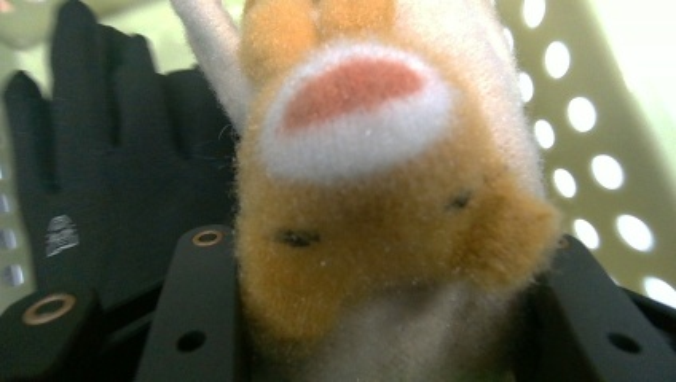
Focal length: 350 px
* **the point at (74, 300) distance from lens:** 6.2cm.
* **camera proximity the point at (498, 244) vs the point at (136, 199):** The point at (498, 244).
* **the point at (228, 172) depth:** 12.7cm.
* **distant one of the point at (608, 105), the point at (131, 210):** The point at (131, 210).
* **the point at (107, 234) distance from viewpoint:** 12.0cm.
